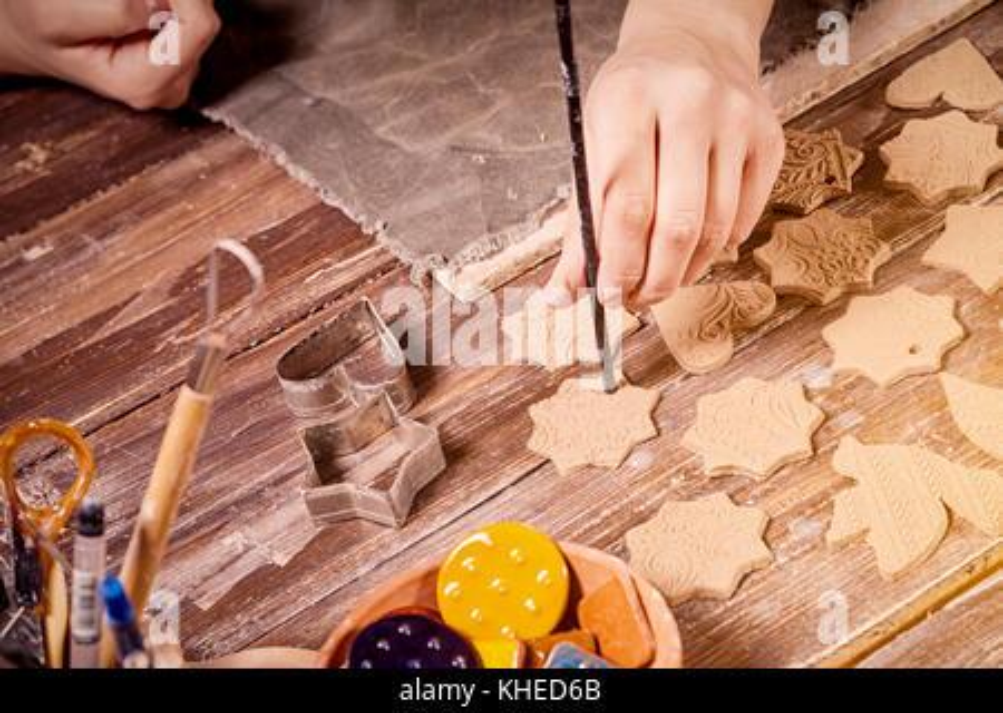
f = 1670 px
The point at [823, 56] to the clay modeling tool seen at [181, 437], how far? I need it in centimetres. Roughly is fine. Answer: 54 centimetres
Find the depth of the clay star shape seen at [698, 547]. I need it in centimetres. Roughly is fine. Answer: 77 centimetres
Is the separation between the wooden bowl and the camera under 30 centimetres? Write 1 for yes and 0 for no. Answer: 0
